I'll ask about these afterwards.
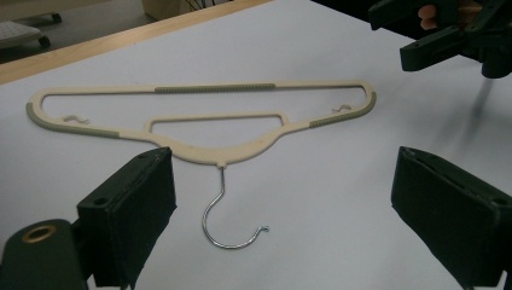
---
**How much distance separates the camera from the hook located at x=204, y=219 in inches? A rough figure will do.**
Around 8 in.

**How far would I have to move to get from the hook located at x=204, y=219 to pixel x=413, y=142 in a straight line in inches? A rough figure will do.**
Around 9 in.

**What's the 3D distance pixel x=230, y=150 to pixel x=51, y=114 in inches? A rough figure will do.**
Around 8 in.

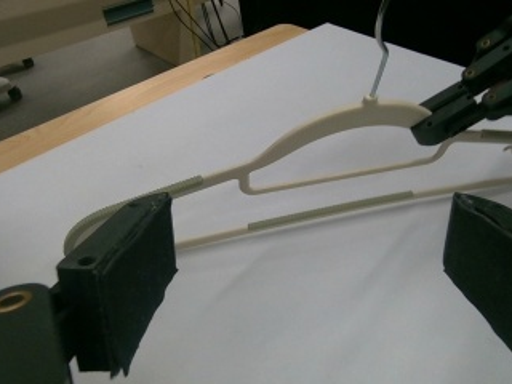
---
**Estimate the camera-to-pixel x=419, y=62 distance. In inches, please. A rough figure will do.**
Around 20 in.

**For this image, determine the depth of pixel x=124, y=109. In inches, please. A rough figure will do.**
Around 19 in.

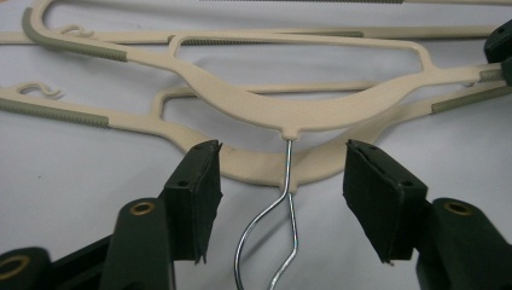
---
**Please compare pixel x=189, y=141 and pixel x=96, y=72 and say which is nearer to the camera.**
Pixel x=189, y=141.

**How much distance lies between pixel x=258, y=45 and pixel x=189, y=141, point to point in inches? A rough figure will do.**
Around 4 in.

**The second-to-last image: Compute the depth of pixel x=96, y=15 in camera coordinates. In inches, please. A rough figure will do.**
Around 52 in.

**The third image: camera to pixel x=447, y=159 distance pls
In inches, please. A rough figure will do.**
Around 6 in.

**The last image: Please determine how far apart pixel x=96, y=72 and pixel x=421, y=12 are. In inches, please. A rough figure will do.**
Around 11 in.

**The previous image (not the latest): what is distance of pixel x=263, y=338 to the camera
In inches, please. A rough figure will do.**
Around 9 in.

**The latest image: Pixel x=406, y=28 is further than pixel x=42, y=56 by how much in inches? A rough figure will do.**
Around 1 in.

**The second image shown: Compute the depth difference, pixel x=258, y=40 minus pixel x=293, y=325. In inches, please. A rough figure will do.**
Around 15 in.

